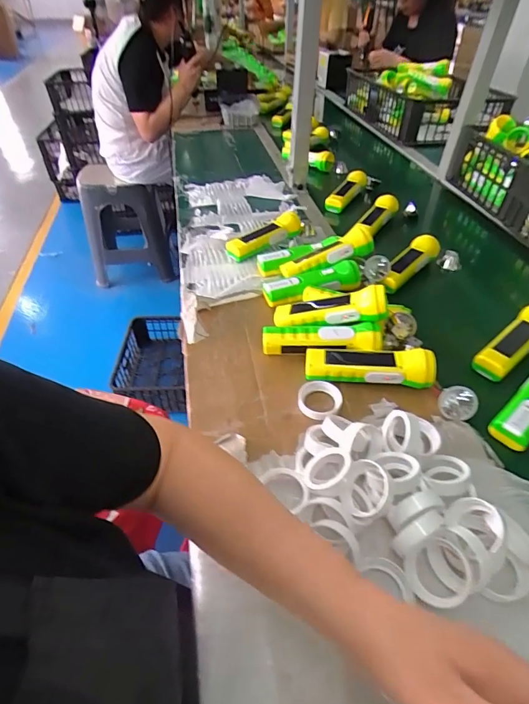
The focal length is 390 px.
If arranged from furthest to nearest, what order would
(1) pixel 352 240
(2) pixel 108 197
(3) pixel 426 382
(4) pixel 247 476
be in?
(2) pixel 108 197 > (1) pixel 352 240 > (3) pixel 426 382 > (4) pixel 247 476

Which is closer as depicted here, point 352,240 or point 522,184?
point 352,240

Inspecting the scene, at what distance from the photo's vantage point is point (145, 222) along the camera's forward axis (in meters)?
1.335

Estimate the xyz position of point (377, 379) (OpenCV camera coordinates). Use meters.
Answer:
(0.147, 0.035, 0.505)

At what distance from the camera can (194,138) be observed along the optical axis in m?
0.967

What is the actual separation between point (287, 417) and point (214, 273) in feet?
1.026

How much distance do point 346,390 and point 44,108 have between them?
2173 millimetres

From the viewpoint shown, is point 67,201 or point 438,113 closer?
point 438,113

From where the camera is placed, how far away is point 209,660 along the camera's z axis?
31.6 cm

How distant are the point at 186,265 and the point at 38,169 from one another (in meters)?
1.988

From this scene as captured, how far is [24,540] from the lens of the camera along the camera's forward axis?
187mm

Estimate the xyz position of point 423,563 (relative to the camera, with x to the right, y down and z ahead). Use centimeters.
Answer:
(15.1, 20.0, 36.8)

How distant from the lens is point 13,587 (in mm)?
174

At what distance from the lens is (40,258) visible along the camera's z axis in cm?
154.5

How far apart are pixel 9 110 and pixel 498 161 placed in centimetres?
221.0

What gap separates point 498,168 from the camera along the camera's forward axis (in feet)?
2.400

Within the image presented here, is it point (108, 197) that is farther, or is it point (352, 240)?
point (108, 197)

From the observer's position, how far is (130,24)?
71.2cm

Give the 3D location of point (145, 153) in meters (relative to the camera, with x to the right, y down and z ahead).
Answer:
(-0.337, -0.564, 1.107)

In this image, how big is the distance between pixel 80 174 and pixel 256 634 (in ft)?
4.646

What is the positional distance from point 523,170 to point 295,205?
1.323ft

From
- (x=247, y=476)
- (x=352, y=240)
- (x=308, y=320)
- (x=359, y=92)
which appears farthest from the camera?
(x=359, y=92)

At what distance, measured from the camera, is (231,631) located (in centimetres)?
32.7
